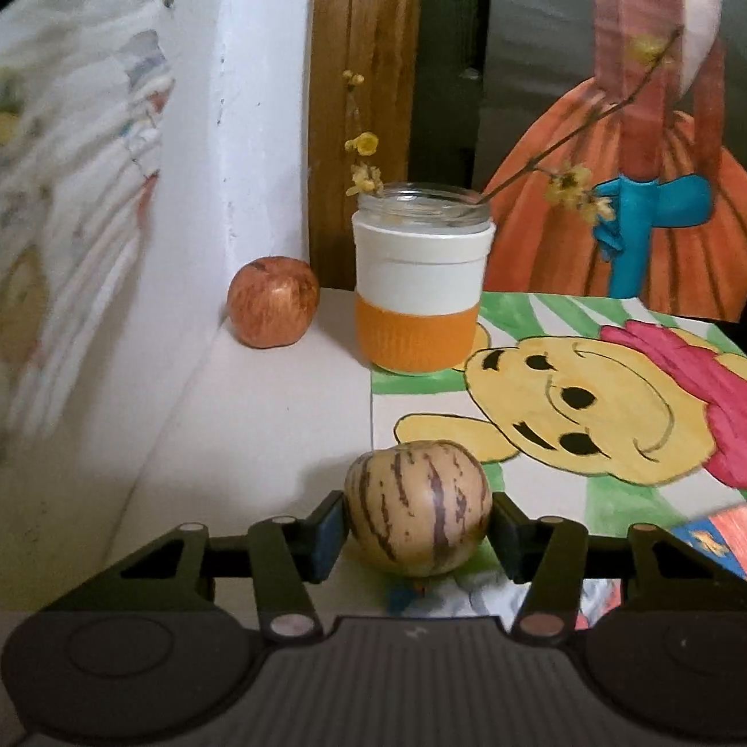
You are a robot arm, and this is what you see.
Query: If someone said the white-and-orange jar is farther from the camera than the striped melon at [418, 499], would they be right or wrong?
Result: right
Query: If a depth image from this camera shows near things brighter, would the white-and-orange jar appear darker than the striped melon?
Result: yes
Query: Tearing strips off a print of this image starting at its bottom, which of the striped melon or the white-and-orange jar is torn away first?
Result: the striped melon
